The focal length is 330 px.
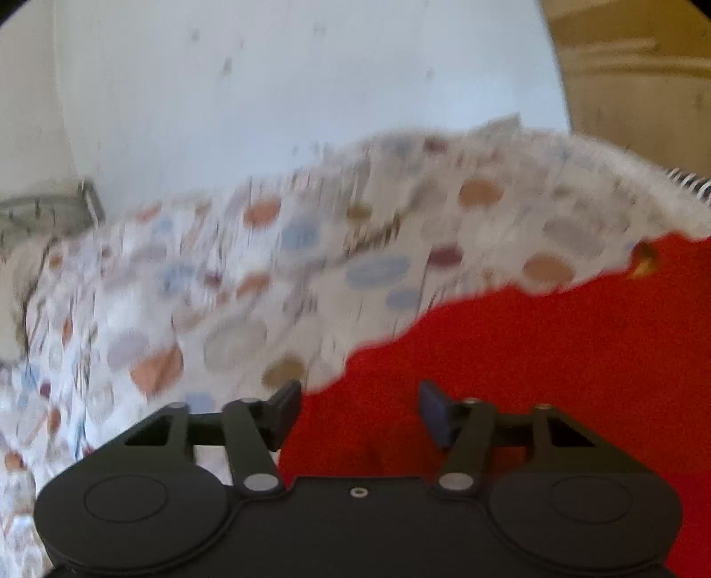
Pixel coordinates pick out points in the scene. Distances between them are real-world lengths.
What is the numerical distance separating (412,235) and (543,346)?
24.3 cm

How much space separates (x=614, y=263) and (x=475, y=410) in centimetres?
28.2

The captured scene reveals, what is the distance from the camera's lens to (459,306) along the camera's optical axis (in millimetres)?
239

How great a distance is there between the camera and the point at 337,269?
379mm

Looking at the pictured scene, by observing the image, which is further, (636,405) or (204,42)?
(204,42)

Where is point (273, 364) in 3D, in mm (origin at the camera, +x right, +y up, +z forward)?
(-75, -50, 278)

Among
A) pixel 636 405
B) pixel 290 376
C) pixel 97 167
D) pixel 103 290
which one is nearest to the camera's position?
pixel 636 405

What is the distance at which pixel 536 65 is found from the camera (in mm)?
1003

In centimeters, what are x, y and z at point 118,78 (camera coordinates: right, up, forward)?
(-115.4, 109.3, 97.7)

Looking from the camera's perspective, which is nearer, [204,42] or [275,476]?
[275,476]

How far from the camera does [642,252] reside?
233 mm

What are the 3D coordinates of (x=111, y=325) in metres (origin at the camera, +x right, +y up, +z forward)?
(-0.316, -0.024, 0.338)

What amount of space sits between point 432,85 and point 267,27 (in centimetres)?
72.7

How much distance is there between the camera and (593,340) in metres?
0.170

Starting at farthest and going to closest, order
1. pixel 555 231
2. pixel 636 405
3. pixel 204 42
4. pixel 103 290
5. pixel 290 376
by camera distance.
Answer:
pixel 204 42, pixel 103 290, pixel 555 231, pixel 290 376, pixel 636 405

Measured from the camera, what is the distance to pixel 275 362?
280 mm

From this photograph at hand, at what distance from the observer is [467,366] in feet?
0.617

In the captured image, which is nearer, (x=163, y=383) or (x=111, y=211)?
(x=163, y=383)

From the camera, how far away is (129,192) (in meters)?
1.284

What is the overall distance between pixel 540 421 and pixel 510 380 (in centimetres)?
9.3

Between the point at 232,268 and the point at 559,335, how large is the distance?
1.281 ft

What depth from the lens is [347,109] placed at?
1.161 meters

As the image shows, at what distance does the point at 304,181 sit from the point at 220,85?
3.480 ft
